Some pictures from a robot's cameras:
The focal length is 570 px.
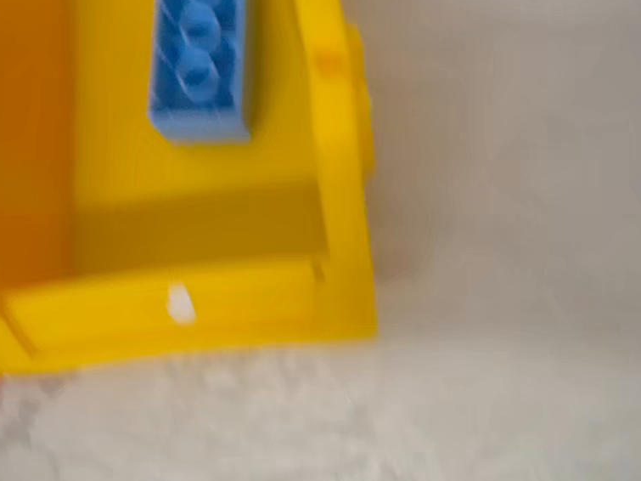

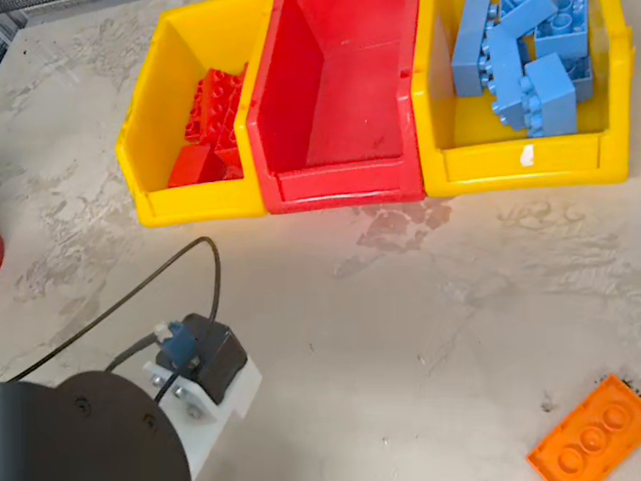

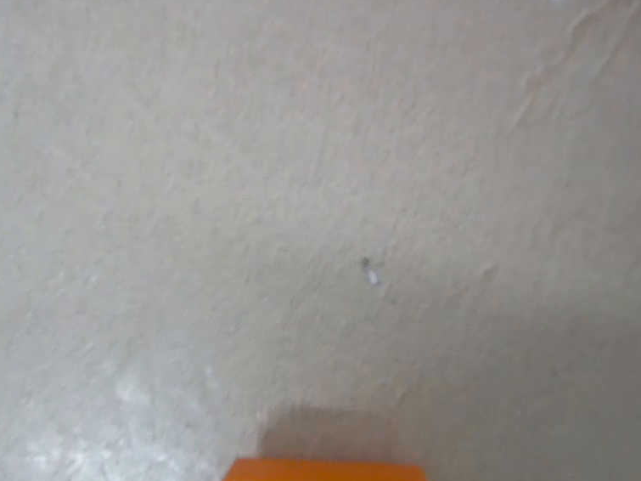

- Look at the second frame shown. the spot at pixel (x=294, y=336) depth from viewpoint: 0.414 metres.
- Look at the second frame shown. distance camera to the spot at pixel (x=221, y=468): 0.389 metres.
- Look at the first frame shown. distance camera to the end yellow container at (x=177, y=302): 0.164 metres.
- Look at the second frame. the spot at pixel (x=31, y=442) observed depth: 0.150 metres.
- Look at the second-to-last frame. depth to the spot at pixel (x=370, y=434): 0.361 metres.
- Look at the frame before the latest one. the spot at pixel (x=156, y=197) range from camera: 0.475 metres.
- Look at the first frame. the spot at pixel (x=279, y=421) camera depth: 0.198 metres.
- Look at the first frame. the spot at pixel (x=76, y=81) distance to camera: 0.222 metres.
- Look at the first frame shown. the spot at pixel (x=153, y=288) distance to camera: 0.162 metres.
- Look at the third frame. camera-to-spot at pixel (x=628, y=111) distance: 0.096 metres.
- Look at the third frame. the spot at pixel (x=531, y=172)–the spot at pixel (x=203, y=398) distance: 0.068 metres.
